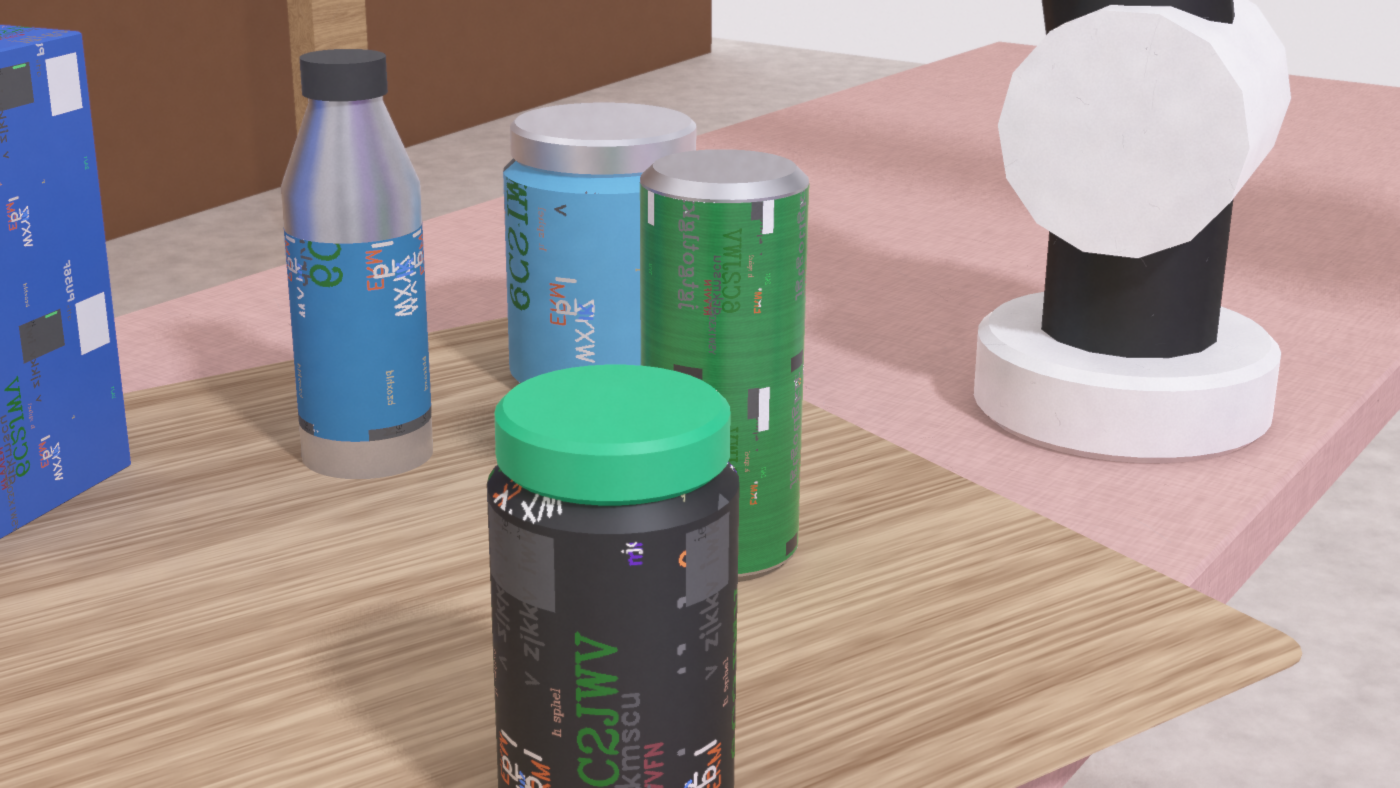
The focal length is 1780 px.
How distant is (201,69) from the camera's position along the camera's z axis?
12.202ft

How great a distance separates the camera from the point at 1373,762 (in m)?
1.827

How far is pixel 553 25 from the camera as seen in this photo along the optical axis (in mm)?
4828

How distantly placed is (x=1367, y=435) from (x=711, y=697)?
44.8cm

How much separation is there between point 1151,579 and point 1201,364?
0.127 meters

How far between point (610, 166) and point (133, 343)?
0.835ft

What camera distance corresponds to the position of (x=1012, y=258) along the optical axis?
0.937 meters

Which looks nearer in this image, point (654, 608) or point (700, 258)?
point (654, 608)

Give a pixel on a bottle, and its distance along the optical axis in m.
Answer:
[356, 276], 0.632 m

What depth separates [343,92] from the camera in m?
0.618

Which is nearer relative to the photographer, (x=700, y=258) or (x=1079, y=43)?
(x=700, y=258)

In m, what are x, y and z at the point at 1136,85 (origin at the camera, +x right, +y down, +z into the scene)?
(0.157, -0.111, 0.639)

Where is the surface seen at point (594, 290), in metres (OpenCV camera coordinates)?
(-0.042, -0.041, 0.705)

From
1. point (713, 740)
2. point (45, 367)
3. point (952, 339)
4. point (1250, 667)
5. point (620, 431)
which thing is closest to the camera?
point (620, 431)

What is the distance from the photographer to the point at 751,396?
0.557 m

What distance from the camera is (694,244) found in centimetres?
54.0

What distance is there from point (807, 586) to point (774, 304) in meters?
0.097

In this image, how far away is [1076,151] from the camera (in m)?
0.656

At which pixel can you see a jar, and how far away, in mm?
[579, 230], 697 mm
